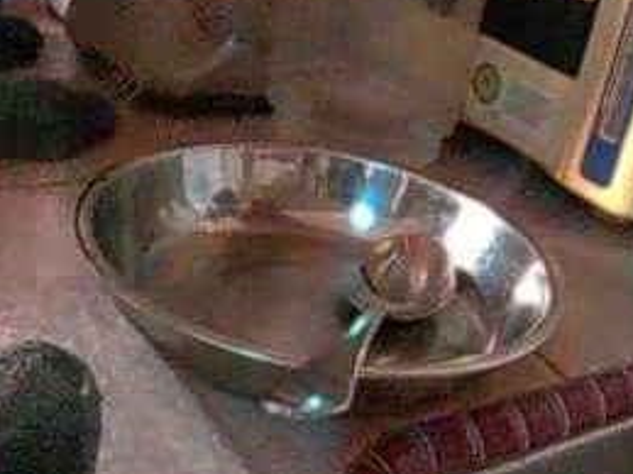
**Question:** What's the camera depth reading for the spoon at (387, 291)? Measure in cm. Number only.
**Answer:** 34.0

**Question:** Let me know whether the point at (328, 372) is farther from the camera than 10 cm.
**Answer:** yes

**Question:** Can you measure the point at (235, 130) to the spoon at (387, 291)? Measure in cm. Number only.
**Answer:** 17.1

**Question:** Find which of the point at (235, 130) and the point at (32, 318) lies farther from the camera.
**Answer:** point at (235, 130)

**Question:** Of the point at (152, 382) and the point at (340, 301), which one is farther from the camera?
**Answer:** point at (340, 301)

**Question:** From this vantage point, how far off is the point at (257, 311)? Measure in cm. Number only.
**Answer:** 34.3

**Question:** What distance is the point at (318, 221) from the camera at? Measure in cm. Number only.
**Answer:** 38.8

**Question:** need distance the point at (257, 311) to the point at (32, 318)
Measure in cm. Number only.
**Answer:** 8.1

